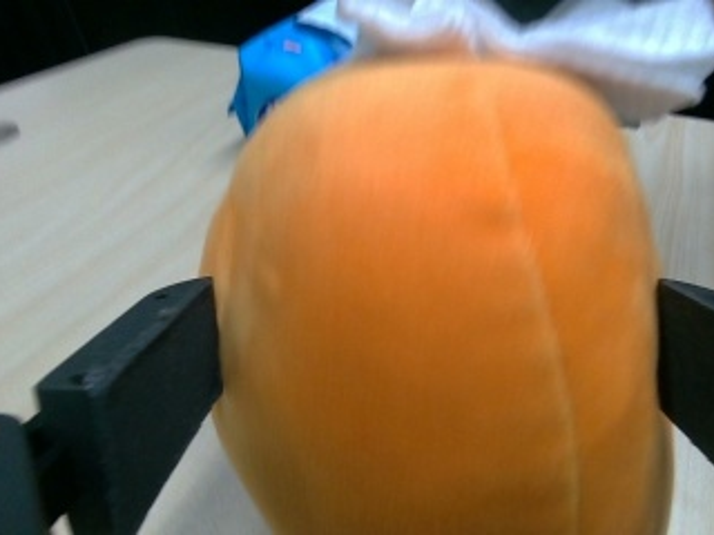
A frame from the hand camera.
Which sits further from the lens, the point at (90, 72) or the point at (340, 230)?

the point at (90, 72)

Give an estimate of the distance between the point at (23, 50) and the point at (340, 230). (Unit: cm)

about 214.8 centimetres

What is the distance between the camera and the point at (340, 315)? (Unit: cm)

about 6.5 centimetres

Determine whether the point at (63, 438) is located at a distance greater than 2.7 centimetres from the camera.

yes

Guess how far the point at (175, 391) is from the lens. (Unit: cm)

about 7.3 centimetres

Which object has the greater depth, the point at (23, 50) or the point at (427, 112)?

the point at (23, 50)

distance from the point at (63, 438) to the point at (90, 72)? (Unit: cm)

about 52.5 centimetres

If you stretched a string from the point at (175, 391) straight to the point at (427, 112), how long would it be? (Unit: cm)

about 5.4 centimetres

